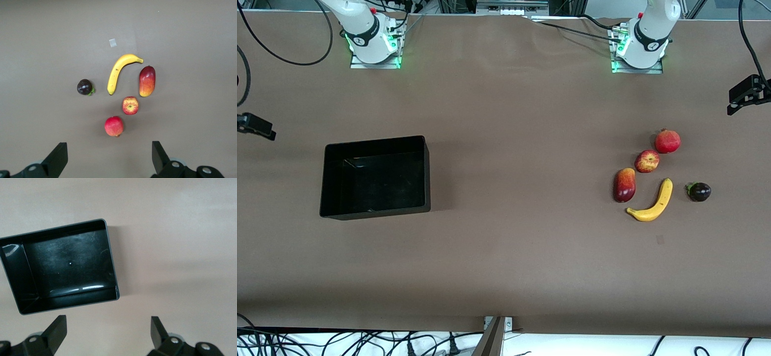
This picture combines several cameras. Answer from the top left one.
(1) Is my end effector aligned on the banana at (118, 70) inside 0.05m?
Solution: no
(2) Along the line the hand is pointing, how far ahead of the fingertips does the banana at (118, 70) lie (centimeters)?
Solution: 40.2
